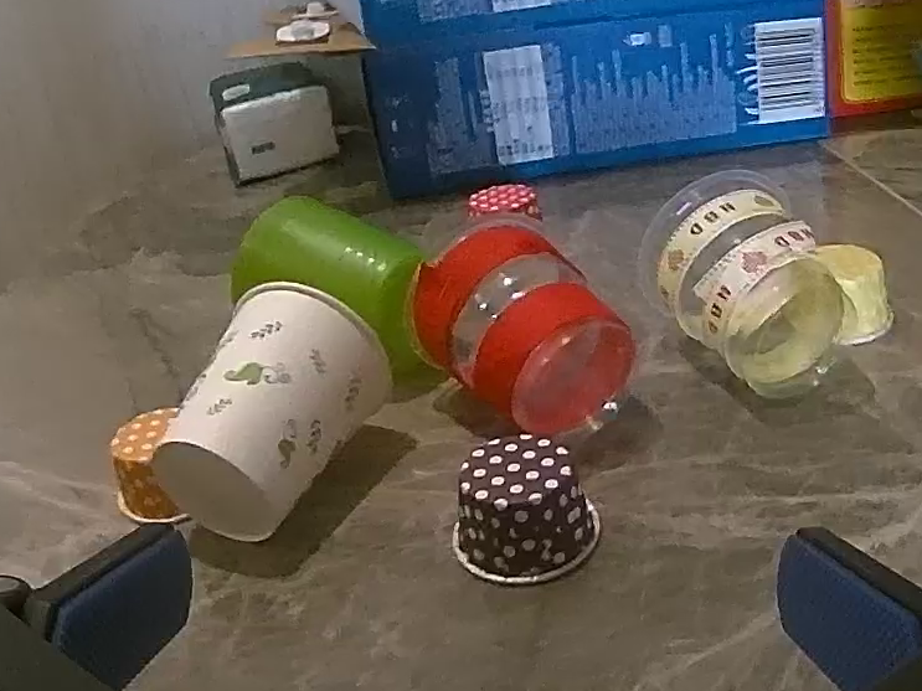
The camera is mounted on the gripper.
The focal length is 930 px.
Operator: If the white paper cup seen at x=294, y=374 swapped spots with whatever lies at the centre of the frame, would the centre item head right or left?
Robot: Left
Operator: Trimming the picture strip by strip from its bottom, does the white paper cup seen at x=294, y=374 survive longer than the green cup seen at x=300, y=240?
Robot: No
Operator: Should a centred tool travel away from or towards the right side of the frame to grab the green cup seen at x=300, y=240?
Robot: Away from
